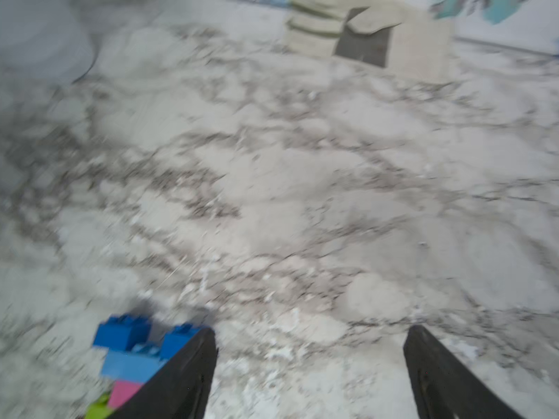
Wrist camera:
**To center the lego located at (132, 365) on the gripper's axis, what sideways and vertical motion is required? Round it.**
left 16 cm, then down 12 cm

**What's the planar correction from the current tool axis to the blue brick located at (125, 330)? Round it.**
left 17 cm, then down 10 cm

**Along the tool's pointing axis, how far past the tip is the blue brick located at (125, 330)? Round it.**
8 cm

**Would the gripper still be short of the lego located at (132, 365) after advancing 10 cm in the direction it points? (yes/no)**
no

